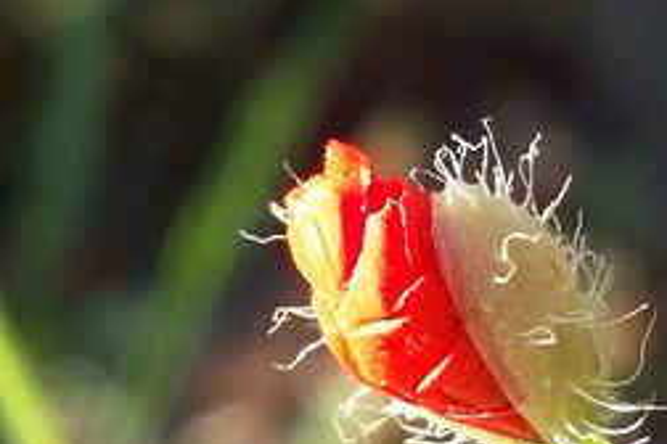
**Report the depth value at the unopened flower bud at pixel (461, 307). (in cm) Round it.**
Approx. 14 centimeters

